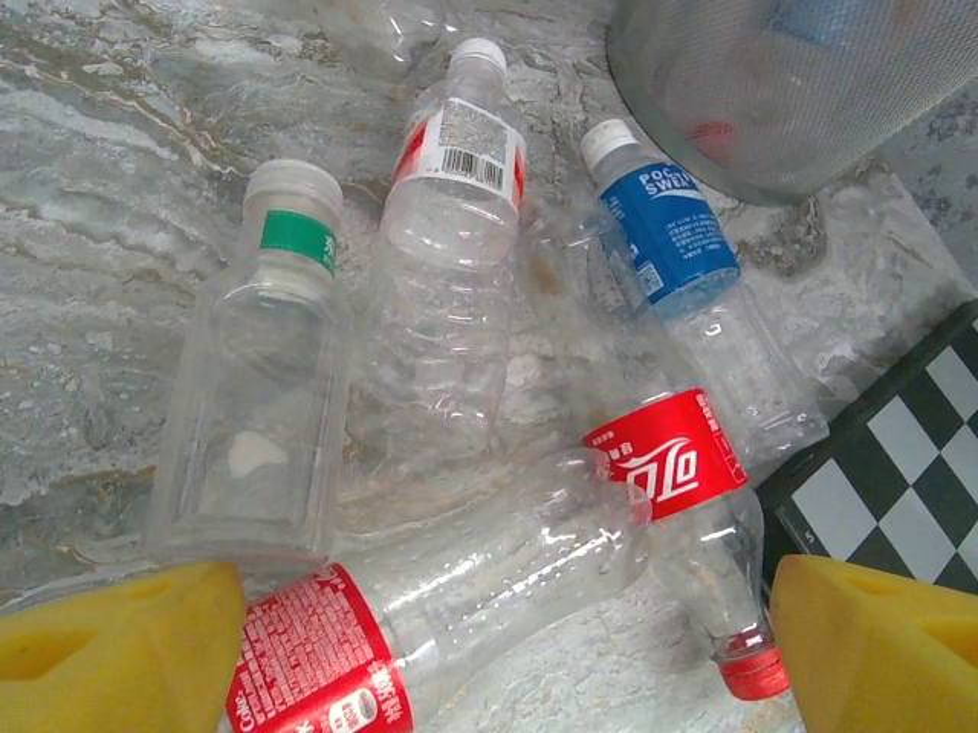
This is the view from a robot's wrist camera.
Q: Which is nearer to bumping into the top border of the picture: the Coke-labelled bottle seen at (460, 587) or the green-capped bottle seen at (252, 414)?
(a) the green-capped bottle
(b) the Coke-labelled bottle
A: a
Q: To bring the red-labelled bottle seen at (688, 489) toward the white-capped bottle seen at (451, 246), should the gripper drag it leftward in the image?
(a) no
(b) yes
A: b
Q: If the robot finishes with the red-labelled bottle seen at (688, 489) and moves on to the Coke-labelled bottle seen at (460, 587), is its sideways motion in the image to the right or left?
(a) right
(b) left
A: b
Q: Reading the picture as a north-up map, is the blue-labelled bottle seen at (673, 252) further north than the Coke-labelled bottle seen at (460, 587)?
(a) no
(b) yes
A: b
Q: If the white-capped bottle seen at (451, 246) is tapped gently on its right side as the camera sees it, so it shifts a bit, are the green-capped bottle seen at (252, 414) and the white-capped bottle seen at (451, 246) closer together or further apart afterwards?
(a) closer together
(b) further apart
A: a
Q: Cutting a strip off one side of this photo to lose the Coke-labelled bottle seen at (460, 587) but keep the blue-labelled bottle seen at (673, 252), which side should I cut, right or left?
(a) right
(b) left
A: b
